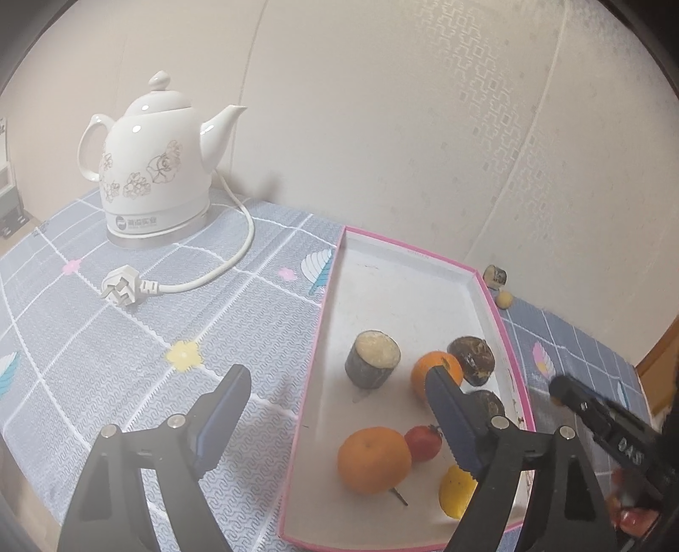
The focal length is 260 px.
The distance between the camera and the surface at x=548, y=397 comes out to 21.6 cm.
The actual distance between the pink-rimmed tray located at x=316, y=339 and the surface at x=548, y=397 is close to 28.3 cm.
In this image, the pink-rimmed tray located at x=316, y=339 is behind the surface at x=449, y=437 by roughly 8.9 cm.
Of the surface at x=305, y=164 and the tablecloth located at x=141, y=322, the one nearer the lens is the tablecloth located at x=141, y=322.
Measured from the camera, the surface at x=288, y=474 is 10.5 cm away.
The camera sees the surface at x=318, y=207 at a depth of 37.4 cm.
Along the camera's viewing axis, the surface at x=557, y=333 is 31.9 cm out.
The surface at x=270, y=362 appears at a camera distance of 18.4 cm.
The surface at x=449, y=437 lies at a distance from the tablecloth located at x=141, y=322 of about 22.4 cm.
